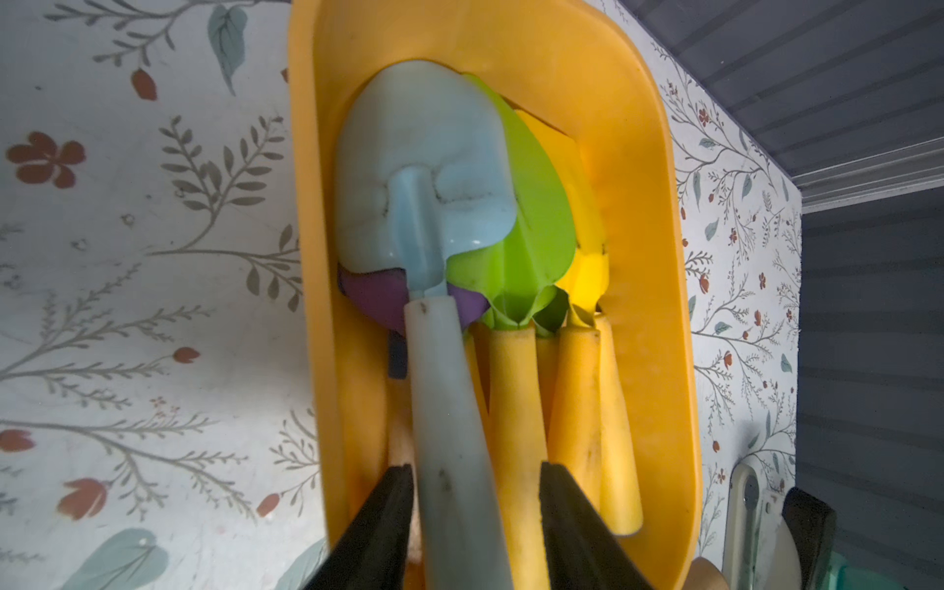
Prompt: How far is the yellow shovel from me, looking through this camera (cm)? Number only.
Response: 13.8

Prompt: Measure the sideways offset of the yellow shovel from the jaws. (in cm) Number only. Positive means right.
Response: 4.9

